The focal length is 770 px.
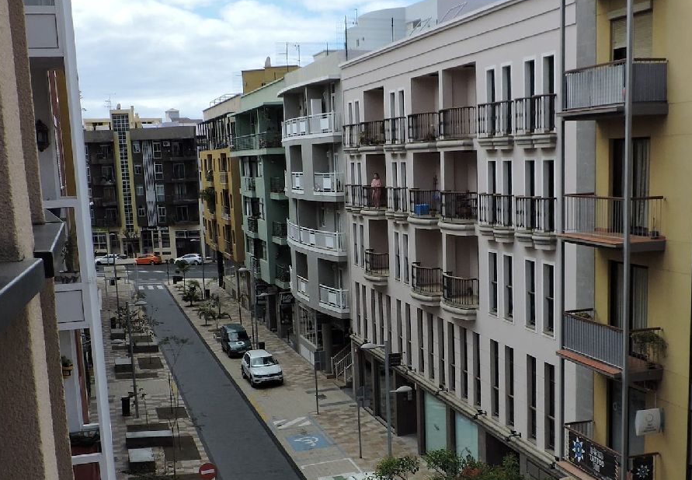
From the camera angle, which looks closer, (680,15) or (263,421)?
(680,15)

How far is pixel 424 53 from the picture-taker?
28.9 m

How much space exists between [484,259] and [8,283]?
76.9ft

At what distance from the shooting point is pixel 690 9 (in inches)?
592

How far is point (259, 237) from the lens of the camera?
54732mm

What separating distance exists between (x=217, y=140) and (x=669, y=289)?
59.3 metres

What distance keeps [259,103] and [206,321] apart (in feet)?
56.3

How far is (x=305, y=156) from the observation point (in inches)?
1672

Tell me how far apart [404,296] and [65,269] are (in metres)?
21.9

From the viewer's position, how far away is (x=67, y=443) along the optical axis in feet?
19.1

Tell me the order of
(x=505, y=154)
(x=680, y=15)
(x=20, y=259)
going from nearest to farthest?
(x=20, y=259) → (x=680, y=15) → (x=505, y=154)

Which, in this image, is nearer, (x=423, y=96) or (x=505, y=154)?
(x=505, y=154)

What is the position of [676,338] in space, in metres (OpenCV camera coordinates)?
(7.02, 2.08, 16.04)

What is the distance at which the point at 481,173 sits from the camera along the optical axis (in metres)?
25.2

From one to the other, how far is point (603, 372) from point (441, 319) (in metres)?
12.3

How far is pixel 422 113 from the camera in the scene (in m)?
29.7

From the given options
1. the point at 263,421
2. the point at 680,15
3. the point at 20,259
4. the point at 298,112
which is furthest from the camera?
the point at 298,112

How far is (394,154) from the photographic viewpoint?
31915 mm

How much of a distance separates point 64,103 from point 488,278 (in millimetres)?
15115

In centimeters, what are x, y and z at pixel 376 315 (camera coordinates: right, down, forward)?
(141, 344, 3538)

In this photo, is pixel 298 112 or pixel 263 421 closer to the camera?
pixel 263 421

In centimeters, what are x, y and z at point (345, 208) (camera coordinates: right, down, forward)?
(-2, -157, 3895)

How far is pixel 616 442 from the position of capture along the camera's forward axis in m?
18.6
